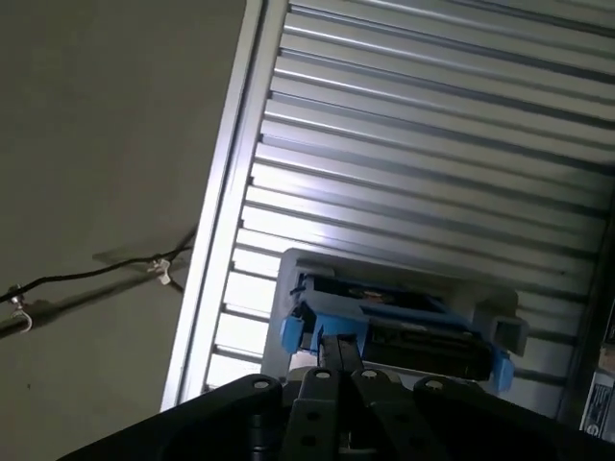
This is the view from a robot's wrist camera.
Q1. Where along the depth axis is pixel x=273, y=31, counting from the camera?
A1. 34.1 cm.

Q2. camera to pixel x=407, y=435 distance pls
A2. 7.9 cm.

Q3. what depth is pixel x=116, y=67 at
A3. 114.5 cm.

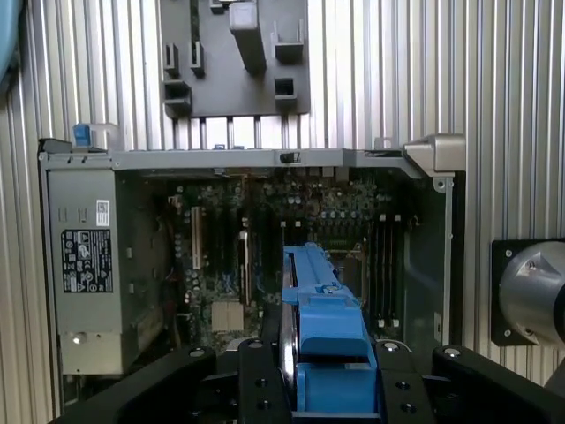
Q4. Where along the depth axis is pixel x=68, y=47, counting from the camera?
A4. 49.2 cm.

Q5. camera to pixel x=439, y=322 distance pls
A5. 37.4 cm.

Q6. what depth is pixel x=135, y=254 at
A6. 38.2 cm.

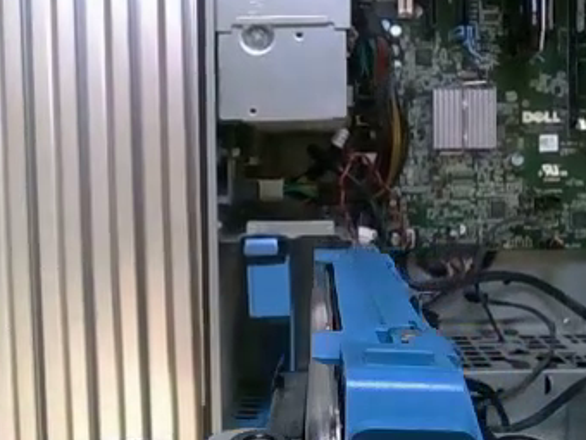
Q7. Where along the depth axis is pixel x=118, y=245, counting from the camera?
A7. 51.0 cm.

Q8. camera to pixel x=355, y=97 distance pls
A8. 43.0 cm.

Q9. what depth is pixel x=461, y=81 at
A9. 46.5 cm.

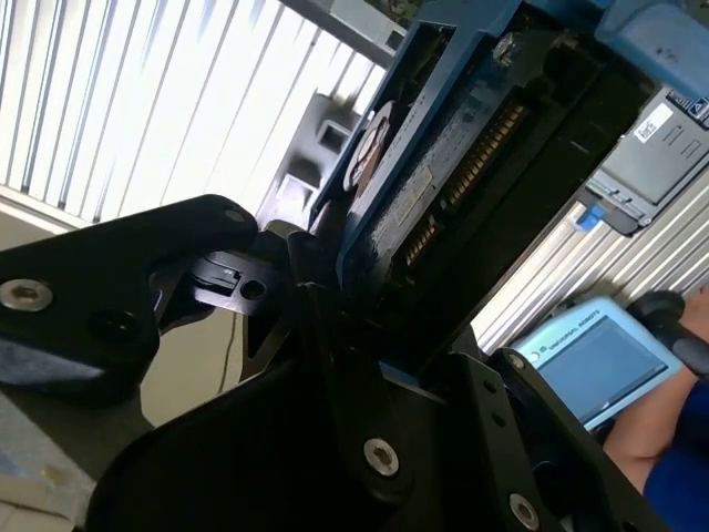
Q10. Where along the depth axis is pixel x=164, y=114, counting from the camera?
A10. 46.1 cm.

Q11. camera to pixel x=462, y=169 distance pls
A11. 8.8 cm.

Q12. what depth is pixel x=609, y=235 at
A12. 54.8 cm.

